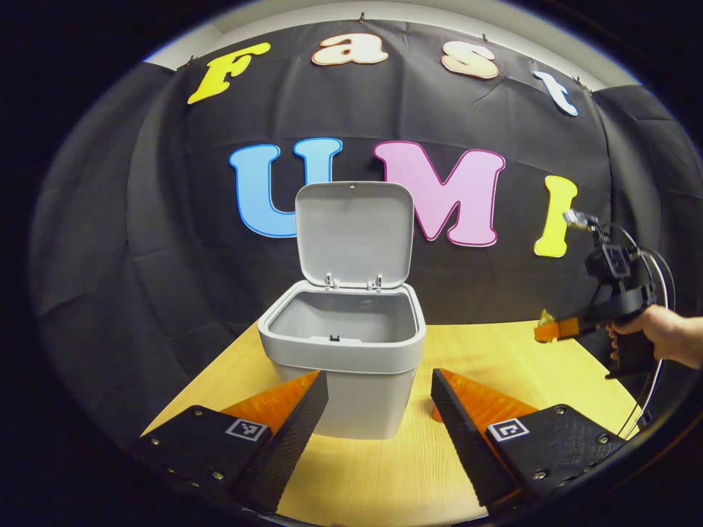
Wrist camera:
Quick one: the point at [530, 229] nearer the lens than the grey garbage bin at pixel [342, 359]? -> no
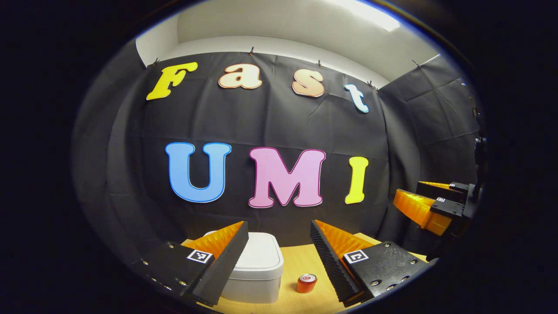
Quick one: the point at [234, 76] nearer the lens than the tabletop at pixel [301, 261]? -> no
